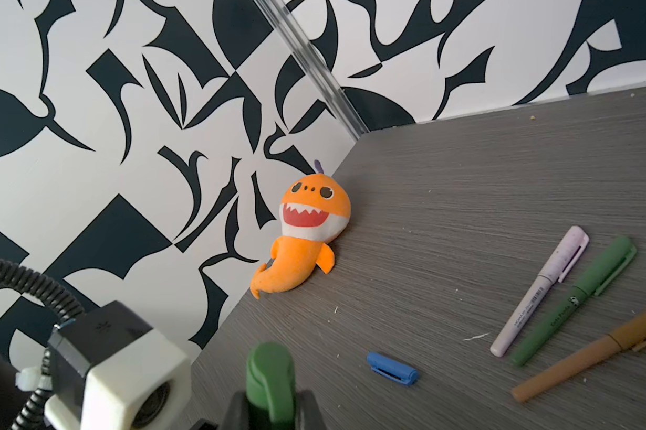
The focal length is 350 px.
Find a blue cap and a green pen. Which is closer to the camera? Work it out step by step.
Blue cap: at (390, 368), depth ≈ 36.3 cm
Green pen: at (604, 270), depth ≈ 29.2 cm
Depths: 29.2 < 36.3
Answer: green pen
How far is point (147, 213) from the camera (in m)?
0.676
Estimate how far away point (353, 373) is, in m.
0.403
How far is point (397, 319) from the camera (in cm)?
41.1
